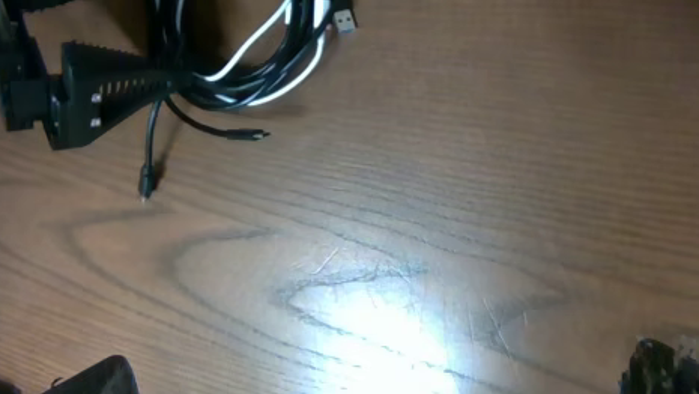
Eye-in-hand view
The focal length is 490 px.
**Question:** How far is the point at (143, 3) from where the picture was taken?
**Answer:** Maybe 34.9 centimetres.

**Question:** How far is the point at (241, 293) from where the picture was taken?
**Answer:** Maybe 35.3 centimetres.

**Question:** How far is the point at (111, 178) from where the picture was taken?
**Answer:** Maybe 37.5 centimetres.

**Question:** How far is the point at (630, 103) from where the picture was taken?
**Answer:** Maybe 26.5 centimetres.

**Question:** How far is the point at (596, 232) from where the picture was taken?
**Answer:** Maybe 27.7 centimetres.

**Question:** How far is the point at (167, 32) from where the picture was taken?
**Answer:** Maybe 33.0 centimetres.

